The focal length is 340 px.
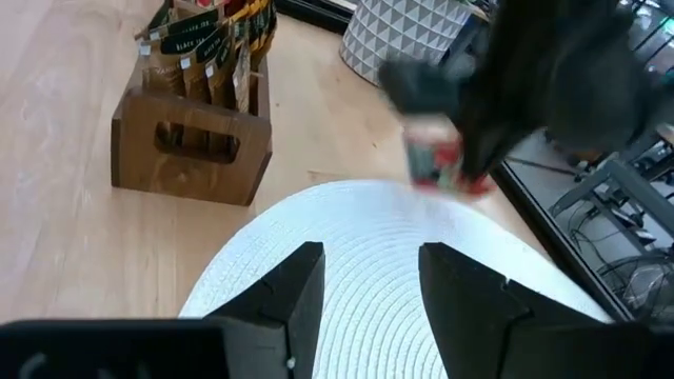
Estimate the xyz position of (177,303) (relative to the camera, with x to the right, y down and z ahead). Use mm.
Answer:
(-76, 53, 160)

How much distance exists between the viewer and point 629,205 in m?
2.298

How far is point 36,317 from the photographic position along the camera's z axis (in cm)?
13.3

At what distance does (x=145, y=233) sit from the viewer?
0.577 feet

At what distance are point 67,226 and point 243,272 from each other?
3.40 inches

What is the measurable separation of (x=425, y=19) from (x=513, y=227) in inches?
9.68

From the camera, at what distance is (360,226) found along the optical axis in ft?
0.810

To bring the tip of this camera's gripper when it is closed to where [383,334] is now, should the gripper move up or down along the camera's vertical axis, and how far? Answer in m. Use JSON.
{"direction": "down", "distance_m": 0.063}

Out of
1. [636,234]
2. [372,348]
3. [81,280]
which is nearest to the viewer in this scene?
[81,280]

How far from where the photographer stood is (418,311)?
0.218 m

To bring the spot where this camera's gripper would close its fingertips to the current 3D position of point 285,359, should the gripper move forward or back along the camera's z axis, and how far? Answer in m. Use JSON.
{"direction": "back", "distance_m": 0.051}

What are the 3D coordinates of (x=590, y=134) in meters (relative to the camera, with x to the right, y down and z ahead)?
(0.130, -0.030, 0.173)

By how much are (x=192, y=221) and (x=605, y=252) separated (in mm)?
2877

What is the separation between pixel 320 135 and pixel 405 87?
0.126 m

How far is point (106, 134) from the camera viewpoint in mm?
207

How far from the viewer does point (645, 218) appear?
229.1cm

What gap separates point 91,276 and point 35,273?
0.020 metres

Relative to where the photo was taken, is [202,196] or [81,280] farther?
[202,196]

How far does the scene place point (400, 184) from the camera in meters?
0.306

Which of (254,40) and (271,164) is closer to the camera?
(254,40)

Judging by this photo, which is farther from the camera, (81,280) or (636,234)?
(636,234)

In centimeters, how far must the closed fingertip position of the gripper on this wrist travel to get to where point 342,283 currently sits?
10.5

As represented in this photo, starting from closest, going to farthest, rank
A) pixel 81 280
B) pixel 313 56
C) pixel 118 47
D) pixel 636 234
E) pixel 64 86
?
pixel 81 280, pixel 64 86, pixel 118 47, pixel 313 56, pixel 636 234

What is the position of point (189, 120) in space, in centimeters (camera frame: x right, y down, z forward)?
(-7.6, -3.7, 17.2)

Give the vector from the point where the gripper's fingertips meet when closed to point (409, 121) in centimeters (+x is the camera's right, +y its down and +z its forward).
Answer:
(3.0, -5.9, 8.7)

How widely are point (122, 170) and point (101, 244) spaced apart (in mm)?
41

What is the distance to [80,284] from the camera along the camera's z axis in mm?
147
